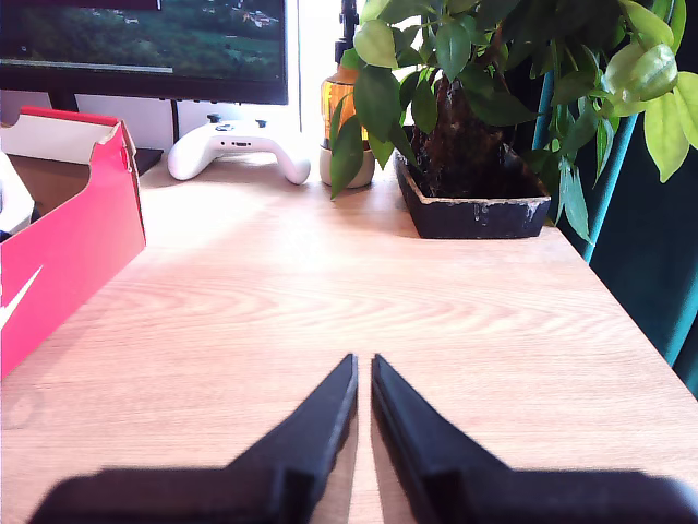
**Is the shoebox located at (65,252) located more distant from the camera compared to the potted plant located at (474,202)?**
Nope.

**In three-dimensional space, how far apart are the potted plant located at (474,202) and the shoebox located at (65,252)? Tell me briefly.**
About 323 mm apart.

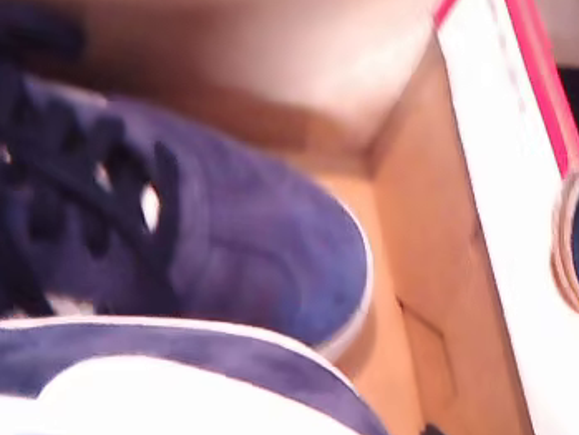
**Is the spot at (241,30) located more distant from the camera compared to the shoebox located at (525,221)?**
Yep.

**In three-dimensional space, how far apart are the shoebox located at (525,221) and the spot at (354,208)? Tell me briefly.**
About 107 mm apart.

